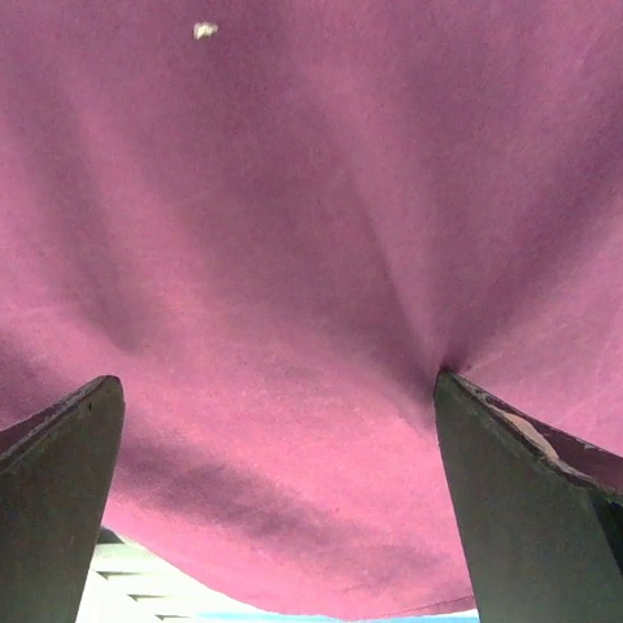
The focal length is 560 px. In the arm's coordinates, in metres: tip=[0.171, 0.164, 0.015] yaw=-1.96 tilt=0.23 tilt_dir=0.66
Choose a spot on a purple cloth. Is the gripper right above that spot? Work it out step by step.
Purple cloth: pixel (334, 200)
Where the gripper would land: (279, 373)
Gap right in the picture ≈ 0.011 m
Gap up in the picture ≈ 0.054 m
Picture right, in the arm's axes = (cos(yaw), sin(yaw)) = (cos(-1.96), sin(-1.96)) = (-0.379, -0.925)
Picture up, in the arm's axes = (-sin(yaw), cos(yaw)) = (0.925, -0.379)
Move = gap right × picture right + gap up × picture up = 0.011 × (-0.379, -0.925) + 0.054 × (0.925, -0.379) = (0.046, -0.031) m
Goal = tip + move = (0.171, 0.164) + (0.046, -0.031) = (0.217, 0.133) m
Distance to move = √(0.046² + (-0.031)²) = 0.055 m
Lined up (within 0.02 m)? 0.055 ≥ 0.02, so no
